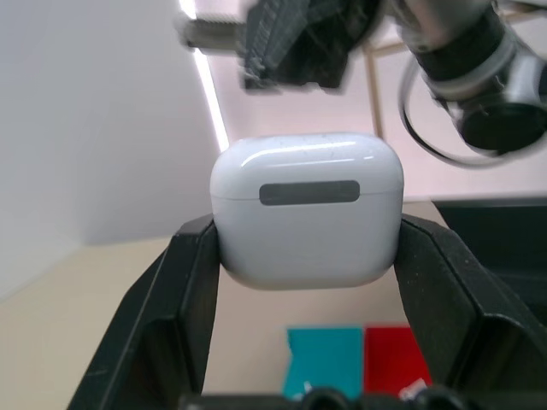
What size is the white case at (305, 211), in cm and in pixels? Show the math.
Physical size ≈ 4.8 cm
Opposite edges: (214, 216), (401, 207)
Apparent size = √((401 − 214)² + (216 − 207)²) = 187 px
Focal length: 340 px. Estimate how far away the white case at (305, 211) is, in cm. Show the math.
Distance = focal length × physical size / apparent size = 340 × 4.8 / 187 = 8.7 cm
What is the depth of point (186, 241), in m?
0.080
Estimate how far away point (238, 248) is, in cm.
9.0
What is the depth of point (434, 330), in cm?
7.1
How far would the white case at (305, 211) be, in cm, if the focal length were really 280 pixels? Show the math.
Distance = focal length × physical size / apparent size = 280 × 4.8 / 187 = 7.2 cm
